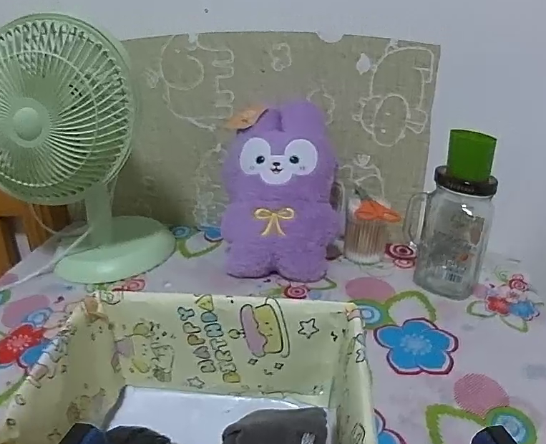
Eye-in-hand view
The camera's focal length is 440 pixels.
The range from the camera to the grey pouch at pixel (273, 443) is twenty-two centimetres.
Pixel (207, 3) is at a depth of fifty-four centimetres.
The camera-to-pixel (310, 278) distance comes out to fifty centimetres.
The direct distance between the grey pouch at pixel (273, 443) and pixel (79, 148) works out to thirty-four centimetres.
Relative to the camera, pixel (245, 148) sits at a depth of fifty-three centimetres.
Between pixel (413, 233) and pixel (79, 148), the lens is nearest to pixel (79, 148).
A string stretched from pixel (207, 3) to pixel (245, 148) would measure twenty-two centimetres.
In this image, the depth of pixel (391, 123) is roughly fifty-six centimetres.
